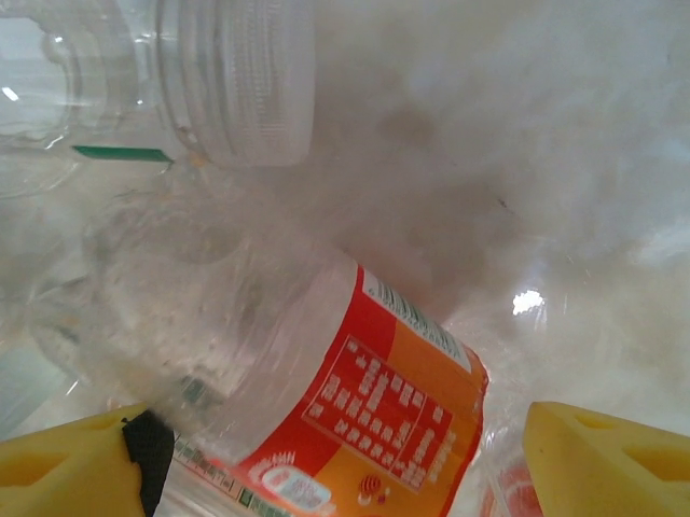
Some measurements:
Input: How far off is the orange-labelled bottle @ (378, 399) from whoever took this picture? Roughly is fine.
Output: 0.08 m
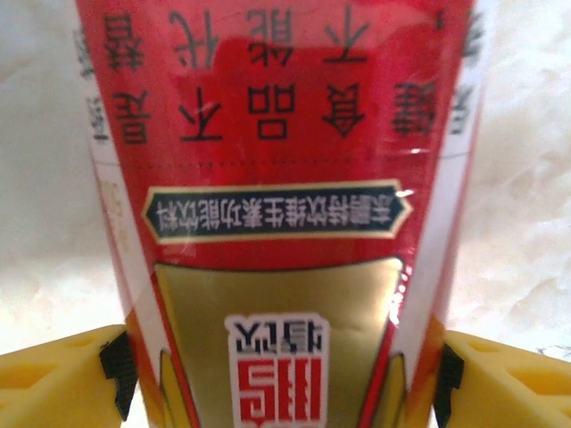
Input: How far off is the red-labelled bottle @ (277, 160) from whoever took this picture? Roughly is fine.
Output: 0.05 m
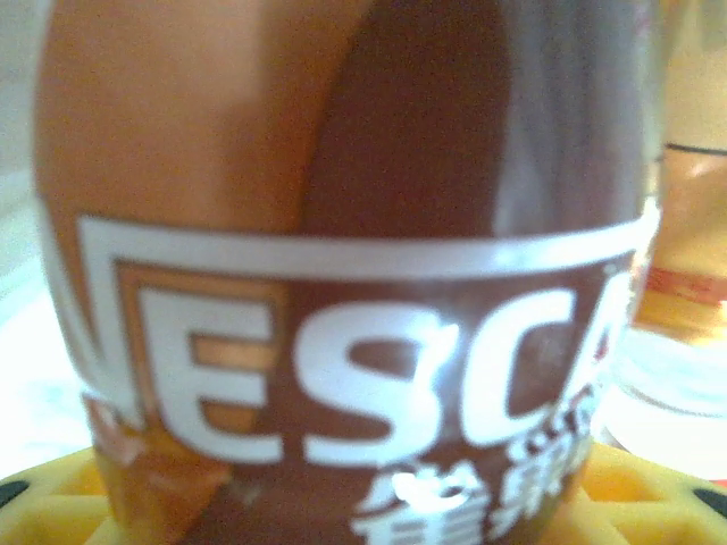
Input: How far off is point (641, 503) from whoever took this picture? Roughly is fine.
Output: 0.06 m
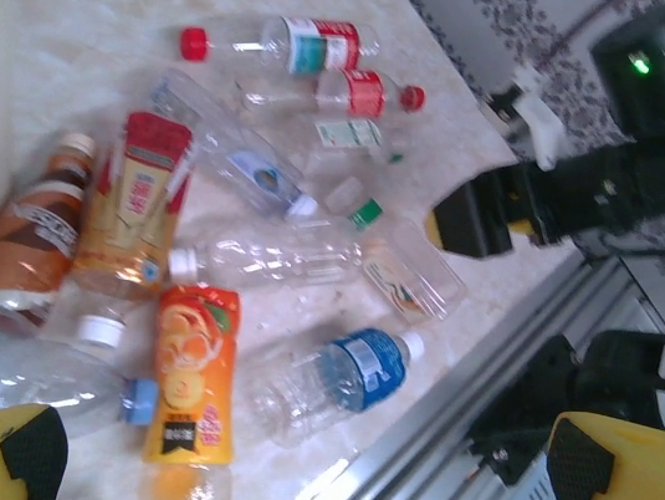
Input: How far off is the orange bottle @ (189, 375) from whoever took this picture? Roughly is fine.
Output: 0.33 m
